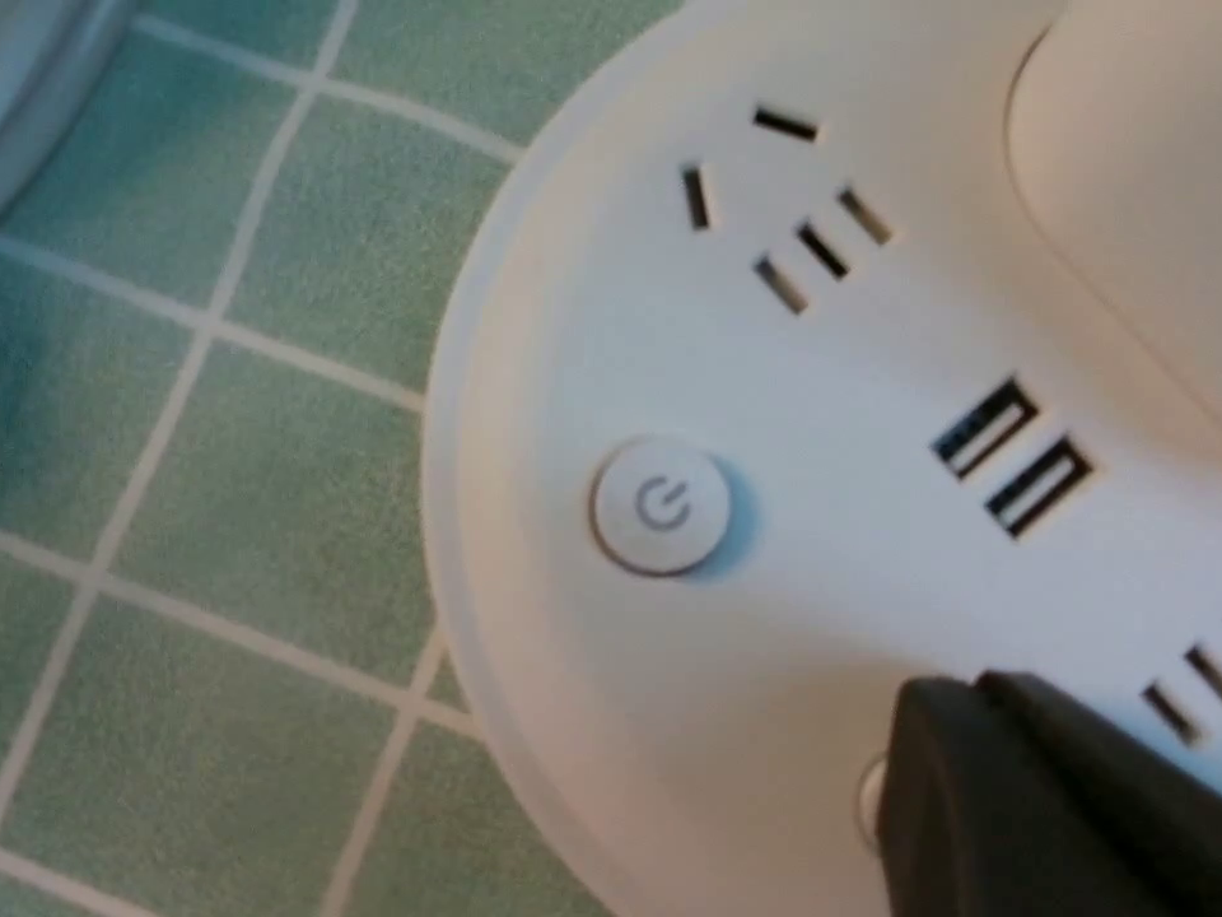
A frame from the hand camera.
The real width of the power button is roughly 0.015 m.
